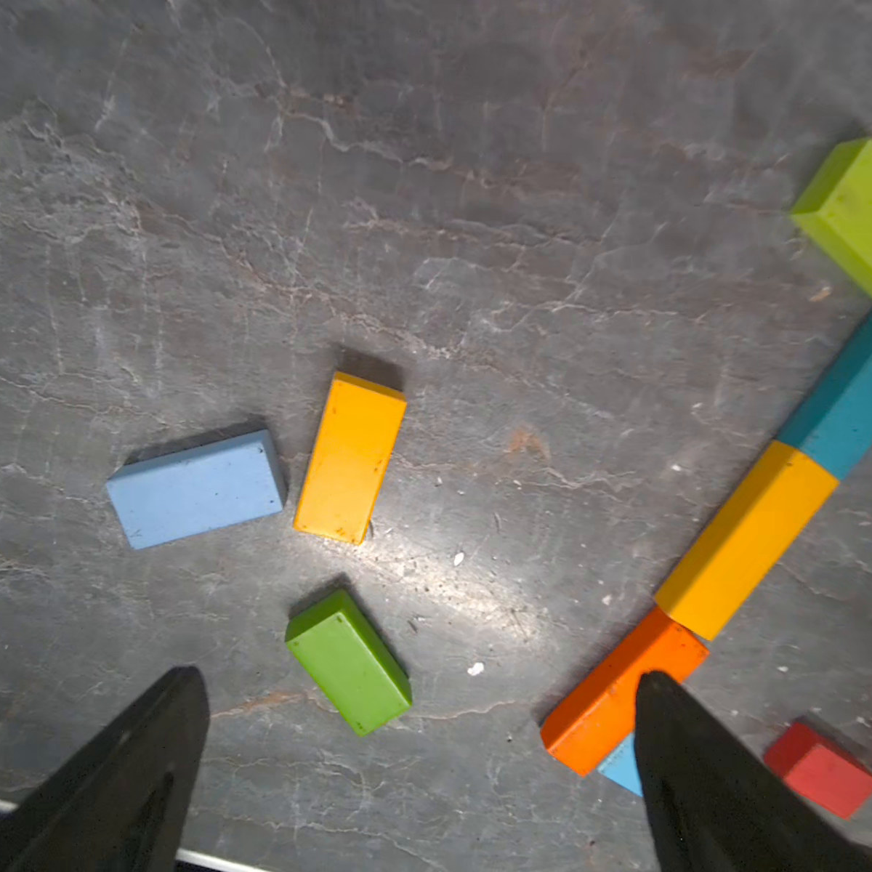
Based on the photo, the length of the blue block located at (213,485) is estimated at 6.1 centimetres.
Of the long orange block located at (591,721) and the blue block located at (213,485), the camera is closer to the blue block.
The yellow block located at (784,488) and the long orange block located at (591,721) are 13.6 centimetres apart.
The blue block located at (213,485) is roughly 3.0 centimetres across.
